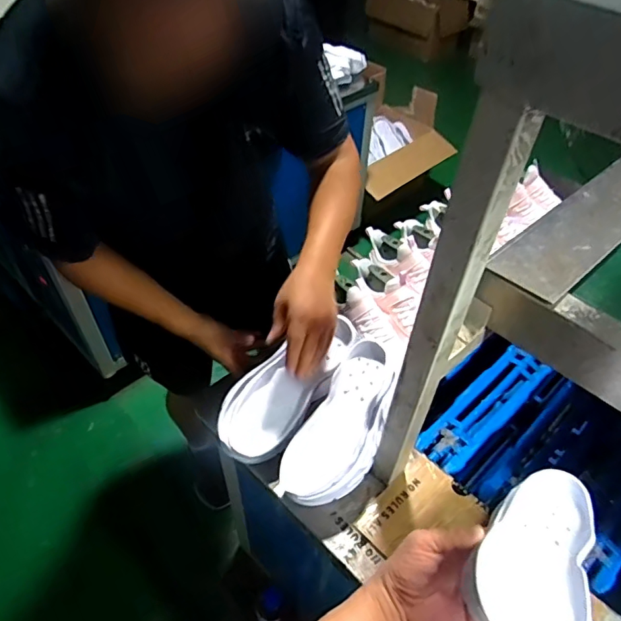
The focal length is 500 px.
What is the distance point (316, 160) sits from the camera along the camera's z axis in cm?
82.5

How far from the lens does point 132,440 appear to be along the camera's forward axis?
1.57m

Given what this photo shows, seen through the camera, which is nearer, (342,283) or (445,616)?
(445,616)

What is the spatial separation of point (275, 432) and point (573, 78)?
616 mm

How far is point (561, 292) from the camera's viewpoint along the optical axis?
0.58 m

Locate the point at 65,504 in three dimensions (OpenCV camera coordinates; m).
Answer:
(-0.705, 0.562, 1.393)

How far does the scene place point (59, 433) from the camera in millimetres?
1602

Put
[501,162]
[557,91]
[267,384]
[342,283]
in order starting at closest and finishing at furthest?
[557,91] < [501,162] < [267,384] < [342,283]

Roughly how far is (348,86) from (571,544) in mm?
1703

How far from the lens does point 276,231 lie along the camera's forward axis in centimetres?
106.7

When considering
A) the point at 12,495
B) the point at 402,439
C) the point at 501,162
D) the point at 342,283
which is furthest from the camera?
the point at 12,495

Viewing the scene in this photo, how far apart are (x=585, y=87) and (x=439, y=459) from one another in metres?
0.70

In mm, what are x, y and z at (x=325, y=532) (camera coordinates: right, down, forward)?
(24, 344, 740)

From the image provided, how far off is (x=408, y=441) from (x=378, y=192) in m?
1.59

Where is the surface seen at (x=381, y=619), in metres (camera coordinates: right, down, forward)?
(0.066, 0.283, 0.430)

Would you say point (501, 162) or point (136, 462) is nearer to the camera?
point (501, 162)

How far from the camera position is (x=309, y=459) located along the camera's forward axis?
0.74 metres

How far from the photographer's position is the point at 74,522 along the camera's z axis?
4.413 ft

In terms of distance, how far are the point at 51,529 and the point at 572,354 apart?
4.517ft

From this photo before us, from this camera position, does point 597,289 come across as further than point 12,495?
No

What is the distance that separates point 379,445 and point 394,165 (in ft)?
5.17

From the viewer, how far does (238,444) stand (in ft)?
2.51

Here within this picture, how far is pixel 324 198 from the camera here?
818 mm
